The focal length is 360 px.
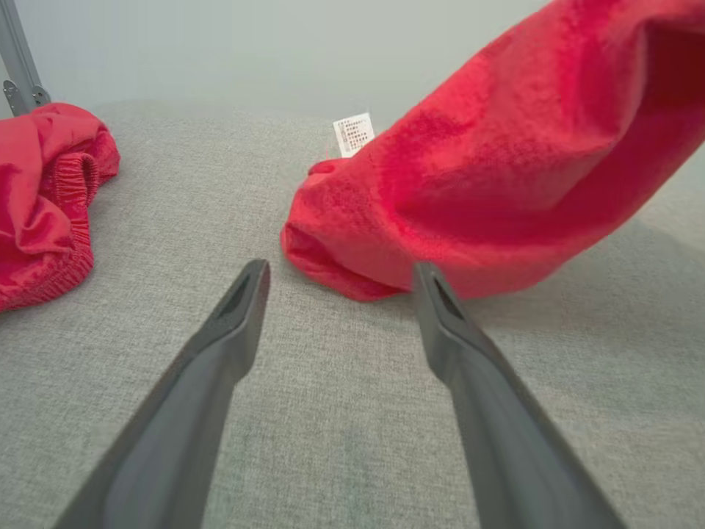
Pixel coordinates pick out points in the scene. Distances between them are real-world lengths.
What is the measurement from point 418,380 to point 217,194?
188 mm

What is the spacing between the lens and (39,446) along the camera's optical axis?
0.131 m

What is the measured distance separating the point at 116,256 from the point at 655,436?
29.7 cm

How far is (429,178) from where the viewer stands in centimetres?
15.8

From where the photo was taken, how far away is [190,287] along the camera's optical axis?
0.632 ft

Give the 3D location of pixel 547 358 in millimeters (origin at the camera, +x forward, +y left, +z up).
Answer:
(194, -101, -49)

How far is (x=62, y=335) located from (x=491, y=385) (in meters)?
0.192

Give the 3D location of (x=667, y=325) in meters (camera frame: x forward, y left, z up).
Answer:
(0.224, -0.189, -0.037)

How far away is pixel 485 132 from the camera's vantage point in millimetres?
145

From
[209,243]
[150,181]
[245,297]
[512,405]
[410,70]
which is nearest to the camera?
[512,405]

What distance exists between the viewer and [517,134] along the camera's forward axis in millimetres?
138

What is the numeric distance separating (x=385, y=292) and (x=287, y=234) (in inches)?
2.51

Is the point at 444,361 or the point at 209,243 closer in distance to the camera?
the point at 444,361

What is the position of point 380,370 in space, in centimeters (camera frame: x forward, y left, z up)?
(17.7, -1.3, -5.1)

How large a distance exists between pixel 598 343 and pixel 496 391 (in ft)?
0.575

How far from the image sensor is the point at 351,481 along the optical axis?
0.145 metres

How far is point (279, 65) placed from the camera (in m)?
0.644

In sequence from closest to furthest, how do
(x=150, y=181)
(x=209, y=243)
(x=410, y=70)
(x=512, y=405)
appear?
(x=512, y=405) < (x=209, y=243) < (x=150, y=181) < (x=410, y=70)

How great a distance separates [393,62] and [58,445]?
692 millimetres

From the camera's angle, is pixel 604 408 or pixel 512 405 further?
pixel 604 408

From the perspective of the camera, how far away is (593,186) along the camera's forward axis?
0.151 metres

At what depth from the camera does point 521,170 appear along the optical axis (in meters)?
0.142

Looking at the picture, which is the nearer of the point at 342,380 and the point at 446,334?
the point at 446,334
